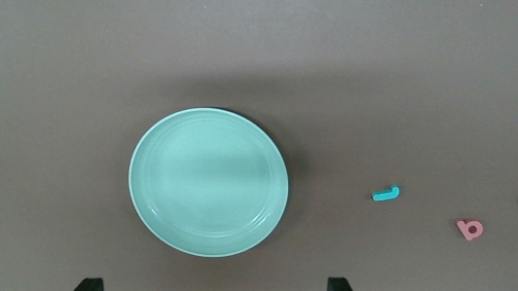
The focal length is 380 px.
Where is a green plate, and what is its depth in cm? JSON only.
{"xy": [208, 173], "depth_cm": 48.4}
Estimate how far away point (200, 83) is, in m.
0.459
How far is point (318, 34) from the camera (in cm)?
43.4
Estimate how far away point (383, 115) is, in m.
0.454
